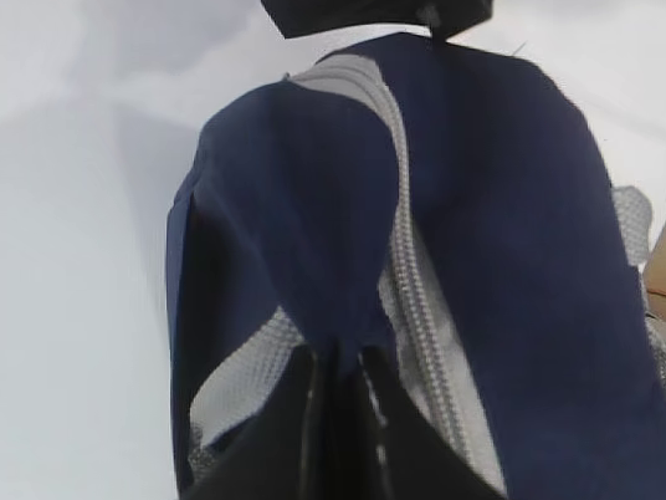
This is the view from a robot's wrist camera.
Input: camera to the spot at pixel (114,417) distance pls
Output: Around 34.0 centimeters.
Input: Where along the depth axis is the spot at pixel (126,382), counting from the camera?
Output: Its depth is about 34.2 centimeters.
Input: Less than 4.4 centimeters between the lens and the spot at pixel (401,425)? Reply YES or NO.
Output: NO.
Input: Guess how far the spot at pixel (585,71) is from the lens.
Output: Depth: 39.6 centimeters.
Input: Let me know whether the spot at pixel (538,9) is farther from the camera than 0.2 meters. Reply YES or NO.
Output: YES.
